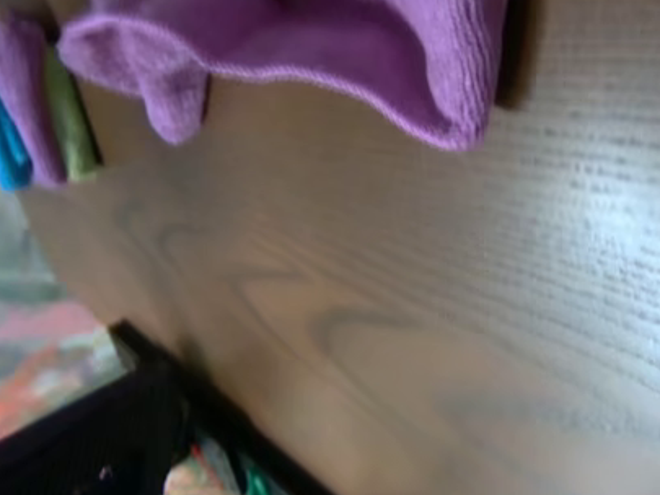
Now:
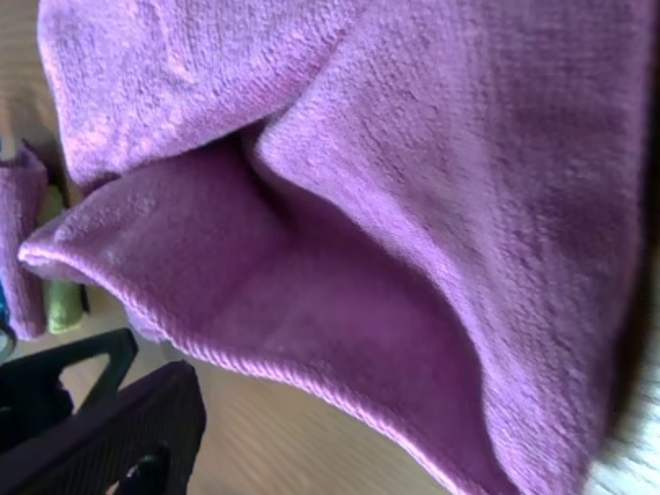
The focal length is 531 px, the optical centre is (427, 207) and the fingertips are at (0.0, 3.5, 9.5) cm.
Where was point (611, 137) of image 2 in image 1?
out of view
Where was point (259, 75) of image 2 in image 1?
out of view
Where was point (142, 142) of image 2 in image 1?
out of view
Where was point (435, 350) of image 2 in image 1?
[393, 52]
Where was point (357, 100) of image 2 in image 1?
out of view
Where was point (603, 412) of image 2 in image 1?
[499, 42]
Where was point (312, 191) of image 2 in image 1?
out of view
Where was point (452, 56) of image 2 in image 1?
out of view
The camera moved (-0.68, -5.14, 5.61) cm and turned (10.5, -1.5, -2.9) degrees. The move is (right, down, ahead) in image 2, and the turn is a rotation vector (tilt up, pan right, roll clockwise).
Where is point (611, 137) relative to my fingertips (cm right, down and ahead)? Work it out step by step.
In image 1: out of view, so can't triangulate
Depth by eye ≈ 7.7 cm
Right of the camera = (x - centre x) · depth / focal length = (611 - 427) · 7.7 / 531 = 2.7 cm
Down from the camera = (y - centre y) · depth / focal length = (137 - 207) · 7.7 / 531 = -1.0 cm
From the fingertips = (right, down, depth) - fingertips = (2.7, -1.0, 7.7) - (0.0, 3.5, 9.5) = (2.7, -4.5, -1.8) cm
Would the fingertips close on that exact spot? no
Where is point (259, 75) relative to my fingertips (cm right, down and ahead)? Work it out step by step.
In image 1: out of view, so can't triangulate
Depth by eye ≈ 12.5 cm
Right of the camera = (x - centre x) · depth / focal length = (259 - 427) · 12.5 / 531 = -4.0 cm
Down from the camera = (y - centre y) · depth / focal length = (75 - 207) · 12.5 / 531 = -3.1 cm
From the fingertips = (right, down, depth) - fingertips = (-4.0, -3.1, 12.5) - (0.0, 3.5, 9.5) = (-4.0, -6.6, 3.0) cm
Would the fingertips close on that exact spot? no
